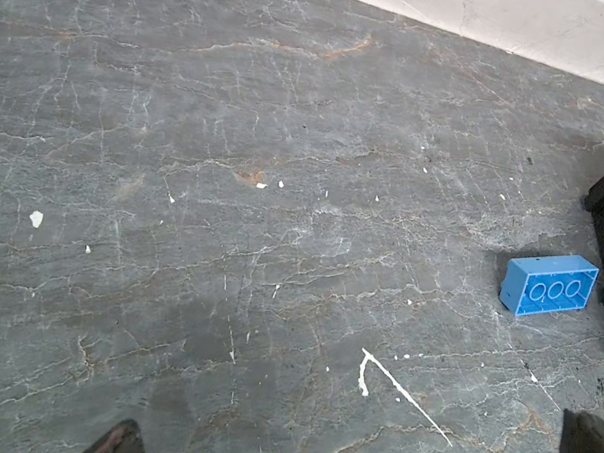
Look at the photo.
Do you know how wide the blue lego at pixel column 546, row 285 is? 0.039 m
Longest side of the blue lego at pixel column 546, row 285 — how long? 0.069 m
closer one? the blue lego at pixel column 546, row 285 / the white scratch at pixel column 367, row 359 the white scratch
